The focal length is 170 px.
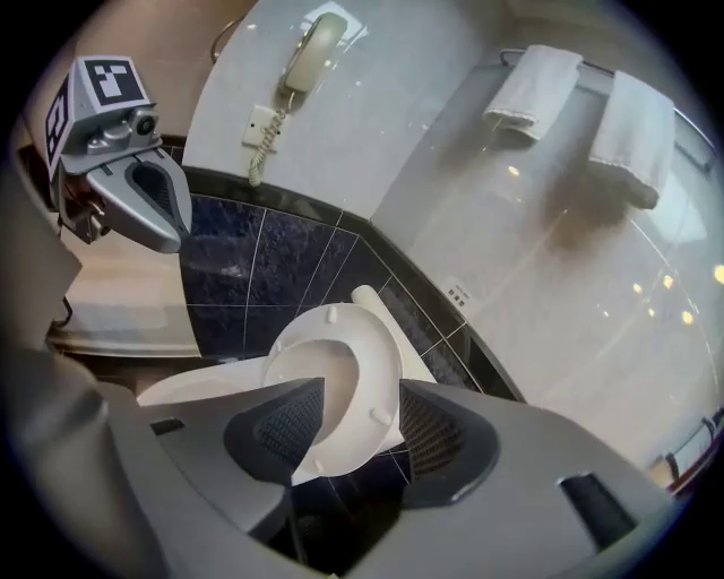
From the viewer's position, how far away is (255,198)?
362 mm

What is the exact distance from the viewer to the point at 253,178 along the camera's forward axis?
29.1cm

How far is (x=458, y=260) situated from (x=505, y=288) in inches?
4.67

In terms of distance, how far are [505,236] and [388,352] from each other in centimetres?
32.8

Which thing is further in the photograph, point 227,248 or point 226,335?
point 226,335

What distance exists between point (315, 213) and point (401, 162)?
1.056 feet

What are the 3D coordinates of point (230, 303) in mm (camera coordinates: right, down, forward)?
(-502, 28, 554)

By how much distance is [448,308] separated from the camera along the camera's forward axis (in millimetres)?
373

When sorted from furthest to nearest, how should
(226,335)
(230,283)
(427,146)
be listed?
(226,335) → (230,283) → (427,146)

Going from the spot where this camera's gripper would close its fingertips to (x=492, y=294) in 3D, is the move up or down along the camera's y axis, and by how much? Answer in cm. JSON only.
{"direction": "up", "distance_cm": 5.6}

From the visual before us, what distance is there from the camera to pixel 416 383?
3.73 inches

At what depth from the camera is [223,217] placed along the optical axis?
13.87 inches

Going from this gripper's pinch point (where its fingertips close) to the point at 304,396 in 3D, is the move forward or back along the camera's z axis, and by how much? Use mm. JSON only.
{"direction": "back", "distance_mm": 27}

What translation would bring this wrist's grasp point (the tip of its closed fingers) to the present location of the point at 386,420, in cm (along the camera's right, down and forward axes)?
(4.3, 13.7, 12.2)

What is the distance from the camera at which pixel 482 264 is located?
1.048 feet

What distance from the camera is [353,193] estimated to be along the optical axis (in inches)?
19.07

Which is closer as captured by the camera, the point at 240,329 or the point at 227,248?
the point at 227,248

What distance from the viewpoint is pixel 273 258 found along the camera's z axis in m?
0.521

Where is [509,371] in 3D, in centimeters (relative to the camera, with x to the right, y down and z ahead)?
(29.5, 15.2, 26.5)

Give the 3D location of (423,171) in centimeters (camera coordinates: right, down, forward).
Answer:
(17.6, -36.3, 41.7)

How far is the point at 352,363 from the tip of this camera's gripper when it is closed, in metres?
0.224

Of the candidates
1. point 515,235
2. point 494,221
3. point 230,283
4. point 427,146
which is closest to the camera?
point 515,235

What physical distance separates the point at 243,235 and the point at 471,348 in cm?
65.1

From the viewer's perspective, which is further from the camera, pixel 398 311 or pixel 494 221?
pixel 398 311

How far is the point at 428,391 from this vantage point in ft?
0.270

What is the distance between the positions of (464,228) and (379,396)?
0.389 m
